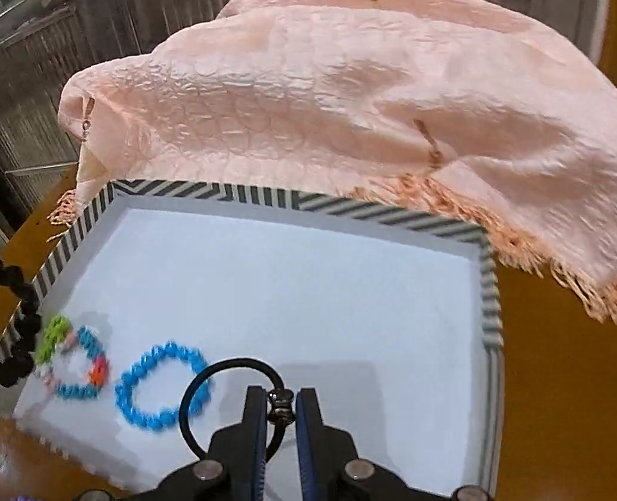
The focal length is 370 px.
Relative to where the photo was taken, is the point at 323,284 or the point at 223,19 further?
the point at 223,19

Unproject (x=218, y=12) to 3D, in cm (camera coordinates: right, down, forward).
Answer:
(-14.4, -42.8, 53.2)

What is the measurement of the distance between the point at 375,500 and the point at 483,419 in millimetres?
146

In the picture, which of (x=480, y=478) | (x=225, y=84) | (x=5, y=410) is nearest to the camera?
(x=480, y=478)

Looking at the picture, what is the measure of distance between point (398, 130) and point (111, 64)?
316mm

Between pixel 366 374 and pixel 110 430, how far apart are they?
16.7 cm

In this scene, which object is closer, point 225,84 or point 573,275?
point 573,275

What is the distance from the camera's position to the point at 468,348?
0.730 feet

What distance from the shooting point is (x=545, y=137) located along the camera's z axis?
241mm

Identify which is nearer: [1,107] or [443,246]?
[443,246]

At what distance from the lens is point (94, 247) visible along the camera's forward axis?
11.29 inches

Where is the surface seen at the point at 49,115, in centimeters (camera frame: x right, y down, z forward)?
(-66.1, -38.8, 74.0)

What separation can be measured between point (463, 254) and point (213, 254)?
0.197 meters

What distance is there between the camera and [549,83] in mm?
256

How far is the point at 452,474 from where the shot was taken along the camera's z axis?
168 mm

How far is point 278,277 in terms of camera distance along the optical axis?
26.4cm

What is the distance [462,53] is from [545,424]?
13.07 inches

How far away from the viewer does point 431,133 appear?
1.053 feet

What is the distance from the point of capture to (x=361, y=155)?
33.9cm

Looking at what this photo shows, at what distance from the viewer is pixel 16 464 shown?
16.3cm

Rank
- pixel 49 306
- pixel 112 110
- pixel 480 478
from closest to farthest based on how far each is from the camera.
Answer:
1. pixel 480 478
2. pixel 49 306
3. pixel 112 110

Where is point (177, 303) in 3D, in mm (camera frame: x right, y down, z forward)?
(-94, 37, 250)

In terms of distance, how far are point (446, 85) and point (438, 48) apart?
8.4 cm
